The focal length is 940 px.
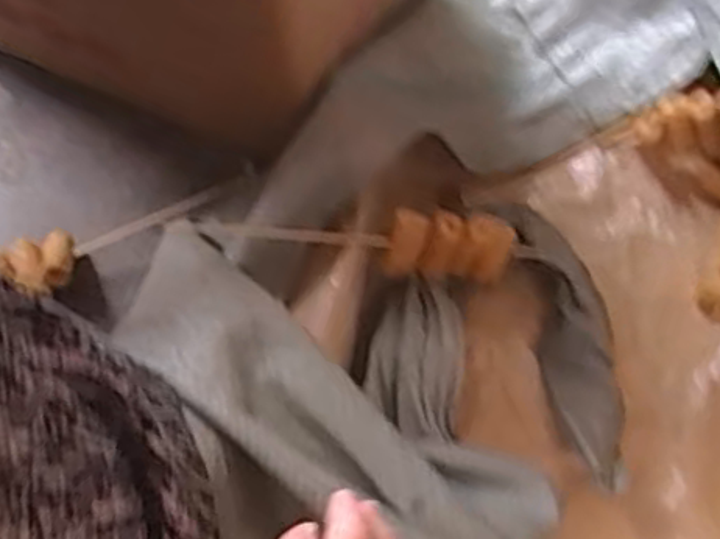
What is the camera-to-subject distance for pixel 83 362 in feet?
0.83

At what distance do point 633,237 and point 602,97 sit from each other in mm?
102

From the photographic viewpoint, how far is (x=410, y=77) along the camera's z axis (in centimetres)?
61.1

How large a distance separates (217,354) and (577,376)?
0.794 feet

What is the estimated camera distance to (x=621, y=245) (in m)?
0.62

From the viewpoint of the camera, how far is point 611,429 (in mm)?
550

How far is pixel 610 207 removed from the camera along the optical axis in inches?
24.65

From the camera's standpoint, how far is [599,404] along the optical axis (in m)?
0.55

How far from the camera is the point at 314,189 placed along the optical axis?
0.53 m

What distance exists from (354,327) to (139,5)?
0.22 meters

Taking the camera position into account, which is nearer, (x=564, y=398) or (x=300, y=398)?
(x=300, y=398)

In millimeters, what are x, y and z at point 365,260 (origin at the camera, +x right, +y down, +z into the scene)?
(3, -5, 543)

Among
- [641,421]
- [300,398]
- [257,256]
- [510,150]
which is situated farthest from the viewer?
[510,150]

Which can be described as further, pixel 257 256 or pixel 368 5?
pixel 368 5

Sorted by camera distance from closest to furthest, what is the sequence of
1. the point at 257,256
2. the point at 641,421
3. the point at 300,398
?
1. the point at 300,398
2. the point at 257,256
3. the point at 641,421

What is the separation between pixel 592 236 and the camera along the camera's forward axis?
2.031ft

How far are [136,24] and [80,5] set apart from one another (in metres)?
0.04

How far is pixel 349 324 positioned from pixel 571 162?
0.21 metres

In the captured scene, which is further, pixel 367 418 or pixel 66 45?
pixel 66 45

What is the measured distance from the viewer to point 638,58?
2.101ft

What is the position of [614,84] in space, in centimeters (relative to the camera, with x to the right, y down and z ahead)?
(17.5, -12.7, 64.3)

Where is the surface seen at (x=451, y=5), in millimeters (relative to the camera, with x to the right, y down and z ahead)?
(66, -190, 672)

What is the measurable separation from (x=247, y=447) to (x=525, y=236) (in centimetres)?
25.1
